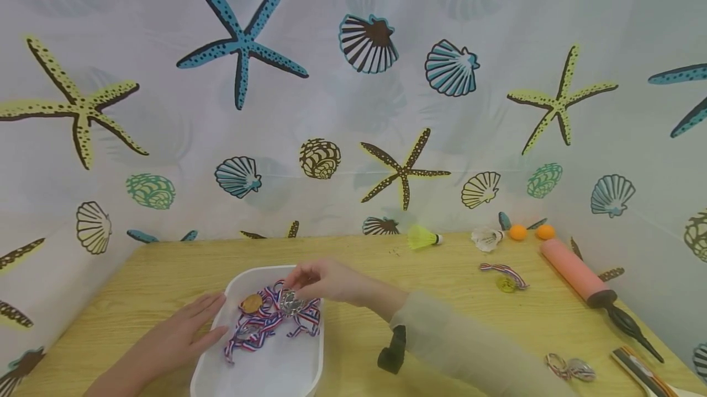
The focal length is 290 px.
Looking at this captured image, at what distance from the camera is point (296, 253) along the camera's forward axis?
2.165ft

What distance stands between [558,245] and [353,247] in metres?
0.456

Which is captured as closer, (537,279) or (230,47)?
(230,47)

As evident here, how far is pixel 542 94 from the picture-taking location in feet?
1.826

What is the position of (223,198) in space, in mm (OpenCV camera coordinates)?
(-322, 3, 629)

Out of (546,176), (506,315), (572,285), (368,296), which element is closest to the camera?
(368,296)

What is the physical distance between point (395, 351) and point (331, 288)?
0.113 metres

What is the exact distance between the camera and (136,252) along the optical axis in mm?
662

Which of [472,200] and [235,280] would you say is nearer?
[235,280]

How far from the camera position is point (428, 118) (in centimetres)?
56.2

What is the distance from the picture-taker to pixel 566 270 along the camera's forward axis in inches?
24.08

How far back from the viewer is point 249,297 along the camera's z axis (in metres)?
0.534

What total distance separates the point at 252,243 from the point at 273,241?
0.155 feet

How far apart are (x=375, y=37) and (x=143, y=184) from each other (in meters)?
0.541

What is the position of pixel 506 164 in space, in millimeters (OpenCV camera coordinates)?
(290, -79, 641)

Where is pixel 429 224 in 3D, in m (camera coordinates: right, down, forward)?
(0.135, 0.075, 0.710)

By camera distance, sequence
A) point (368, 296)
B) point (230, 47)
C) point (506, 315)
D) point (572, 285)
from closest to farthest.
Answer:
point (368, 296), point (230, 47), point (506, 315), point (572, 285)

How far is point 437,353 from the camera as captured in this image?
330mm

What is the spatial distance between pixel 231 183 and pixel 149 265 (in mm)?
266

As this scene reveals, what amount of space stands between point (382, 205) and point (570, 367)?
17.75 inches

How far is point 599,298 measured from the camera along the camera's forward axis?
1.787 ft

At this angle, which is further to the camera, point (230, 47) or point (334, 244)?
point (334, 244)

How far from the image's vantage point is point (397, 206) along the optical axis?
2.213 feet
